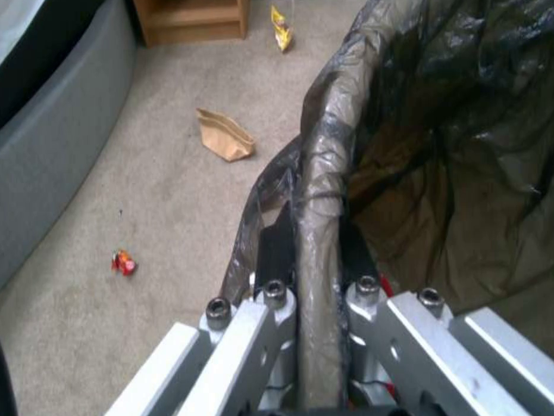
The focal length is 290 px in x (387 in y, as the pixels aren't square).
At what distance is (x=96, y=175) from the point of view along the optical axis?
2.610 ft

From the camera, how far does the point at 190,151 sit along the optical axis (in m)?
0.826

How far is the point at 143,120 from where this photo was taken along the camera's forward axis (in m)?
0.904

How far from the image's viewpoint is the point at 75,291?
63.4 centimetres

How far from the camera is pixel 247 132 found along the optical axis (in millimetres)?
855

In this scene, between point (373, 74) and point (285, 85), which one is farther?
point (285, 85)

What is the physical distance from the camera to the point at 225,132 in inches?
32.36

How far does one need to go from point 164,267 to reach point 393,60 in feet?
1.971

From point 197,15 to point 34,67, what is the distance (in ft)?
2.036

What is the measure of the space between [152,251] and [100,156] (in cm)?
32.2

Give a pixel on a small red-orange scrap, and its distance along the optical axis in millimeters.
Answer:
(124, 261), 649 millimeters

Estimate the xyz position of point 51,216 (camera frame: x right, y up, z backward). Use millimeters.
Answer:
(-533, -15, -692)

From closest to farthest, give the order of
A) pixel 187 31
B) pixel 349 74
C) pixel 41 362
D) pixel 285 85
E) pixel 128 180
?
pixel 349 74 → pixel 41 362 → pixel 128 180 → pixel 285 85 → pixel 187 31

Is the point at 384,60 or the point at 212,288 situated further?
the point at 212,288

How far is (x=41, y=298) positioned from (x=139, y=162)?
0.327 metres

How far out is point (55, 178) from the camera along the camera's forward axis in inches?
27.24

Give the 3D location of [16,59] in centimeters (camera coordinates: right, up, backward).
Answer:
(-55.2, 23.6, -62.4)

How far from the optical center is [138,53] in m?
1.113
